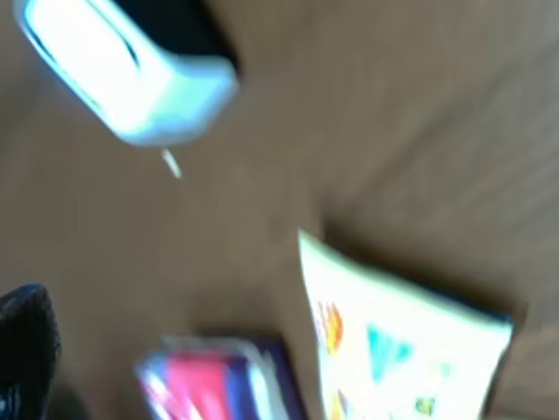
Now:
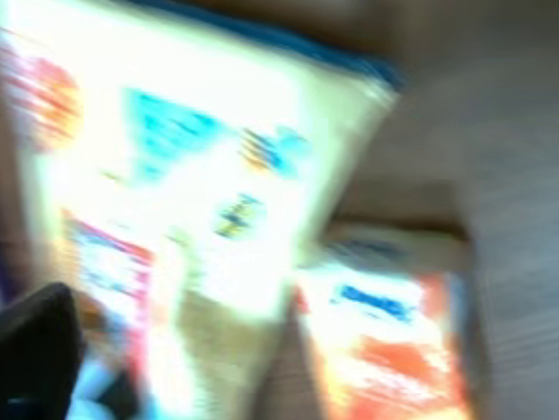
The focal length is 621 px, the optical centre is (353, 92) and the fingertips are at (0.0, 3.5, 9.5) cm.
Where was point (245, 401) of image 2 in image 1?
out of view
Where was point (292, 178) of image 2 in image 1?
[458, 383]
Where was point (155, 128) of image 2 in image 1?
[383, 348]
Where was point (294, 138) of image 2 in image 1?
[457, 359]
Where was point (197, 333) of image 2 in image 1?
out of view
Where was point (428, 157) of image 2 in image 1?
[547, 377]
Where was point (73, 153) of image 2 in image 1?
[344, 355]
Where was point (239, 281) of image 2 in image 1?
out of view
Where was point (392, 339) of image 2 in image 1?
out of view
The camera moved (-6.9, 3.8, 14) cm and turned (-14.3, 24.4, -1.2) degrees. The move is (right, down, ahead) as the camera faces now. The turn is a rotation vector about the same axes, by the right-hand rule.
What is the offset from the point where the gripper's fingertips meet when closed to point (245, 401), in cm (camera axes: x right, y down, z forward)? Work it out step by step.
Same point in image 1: out of view, so can't triangulate
Estimated depth ≈ 25.0 cm
Right of the camera = (x - centre x) * depth / focal length = (245 - 353) * 25.0 / 621 = -4.3 cm
Down from the camera = (y - centre y) * depth / focal length = (401 - 92) * 25.0 / 621 = 12.4 cm
Offset = (right, down, depth) - fingertips = (-4.3, 12.4, 25.0) - (0.0, 3.5, 9.5) = (-4.3, 8.9, 15.5) cm
Would closing now pinch that exact spot? no
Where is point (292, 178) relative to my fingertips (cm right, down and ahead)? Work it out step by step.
Same point in image 1: (458, 383)
Lens distortion: small
Without the rotation = (458, 383) rotated by (14.3, -24.4, 1.2) degrees = (186, 212)
Shift in x = 186 - 292 = -106 px
Pixels from centre = 186 - 353 = -167 px
Depth = (focal length * move right - pixels from centre * move ahead) / shift = (621 * (-6.9) - (-167) * 14) / (-106) = (-4284.9 - (-2338)) / (-106) = -1946.9 / (-106) = 18.4 cm
Right of the camera = (x - centre x) * depth / focal length = (292 - 353) * 18.4 / 621 = -1.8 cm
Down from the camera = (y - centre y) * depth / focal length = (178 - 92) * 18.4 / 621 = 2.5 cm
Offset = (right, down, depth) - fingertips = (-1.8, 2.5, 18.4) - (0.0, 3.5, 9.5) = (-1.8, -1.0, 8.9) cm
Would closing now pinch that exact spot? no
